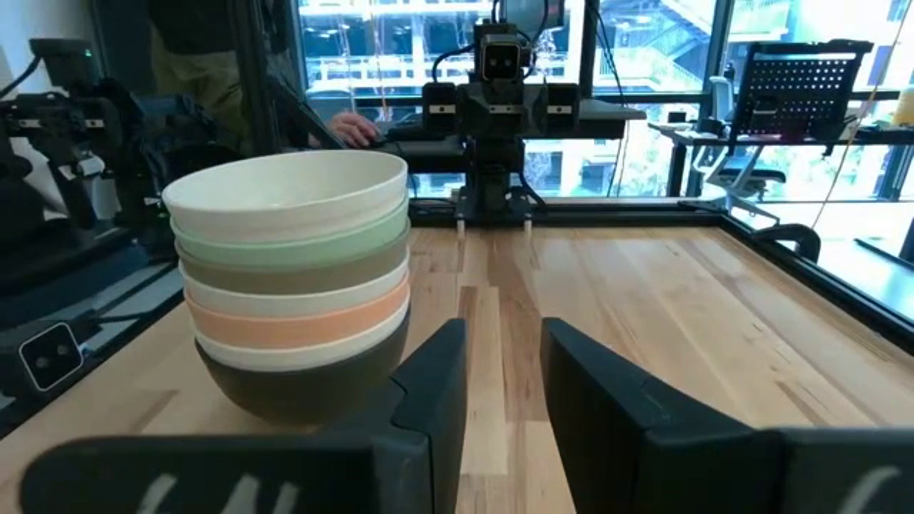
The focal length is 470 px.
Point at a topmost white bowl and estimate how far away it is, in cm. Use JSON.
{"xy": [264, 194], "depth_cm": 34.4}
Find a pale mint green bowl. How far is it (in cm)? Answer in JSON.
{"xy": [324, 250], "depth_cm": 25.5}
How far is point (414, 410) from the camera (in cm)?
6.3
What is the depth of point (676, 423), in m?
0.060
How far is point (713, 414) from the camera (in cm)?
6.3
